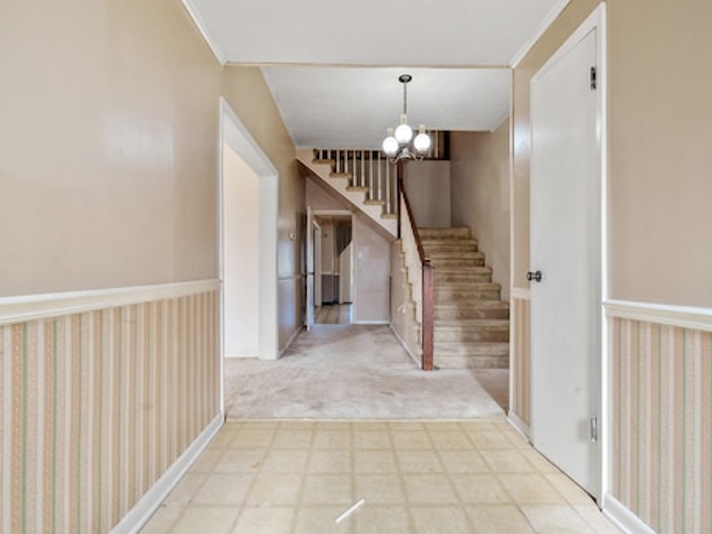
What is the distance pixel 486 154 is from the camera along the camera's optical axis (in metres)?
5.05

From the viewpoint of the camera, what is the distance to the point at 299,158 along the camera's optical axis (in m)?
5.53

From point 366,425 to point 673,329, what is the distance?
1686mm

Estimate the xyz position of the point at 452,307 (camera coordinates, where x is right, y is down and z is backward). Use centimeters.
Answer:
(105, 44, -431)

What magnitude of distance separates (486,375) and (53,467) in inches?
123

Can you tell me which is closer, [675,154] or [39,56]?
[39,56]

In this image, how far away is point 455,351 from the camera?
379 centimetres

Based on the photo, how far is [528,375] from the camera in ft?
7.23

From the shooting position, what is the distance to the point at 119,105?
1.33 metres

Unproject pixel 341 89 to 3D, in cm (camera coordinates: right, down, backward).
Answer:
(-12, -156, -352)

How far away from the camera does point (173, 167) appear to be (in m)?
1.75

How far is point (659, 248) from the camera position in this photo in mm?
1264

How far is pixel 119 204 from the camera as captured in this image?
1329mm

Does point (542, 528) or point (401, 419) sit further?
point (401, 419)

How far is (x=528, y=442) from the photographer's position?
2.15 m

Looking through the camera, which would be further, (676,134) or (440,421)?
(440,421)

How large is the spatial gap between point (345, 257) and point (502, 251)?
6.89 meters

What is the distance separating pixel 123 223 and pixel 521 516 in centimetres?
181

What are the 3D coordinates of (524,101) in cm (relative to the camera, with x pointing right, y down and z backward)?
(97, -95, -227)

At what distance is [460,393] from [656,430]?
5.83 ft

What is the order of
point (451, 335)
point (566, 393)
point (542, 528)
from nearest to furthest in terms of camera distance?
point (542, 528) < point (566, 393) < point (451, 335)

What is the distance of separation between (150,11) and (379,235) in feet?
18.4

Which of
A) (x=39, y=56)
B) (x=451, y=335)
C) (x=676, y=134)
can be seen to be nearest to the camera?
(x=39, y=56)
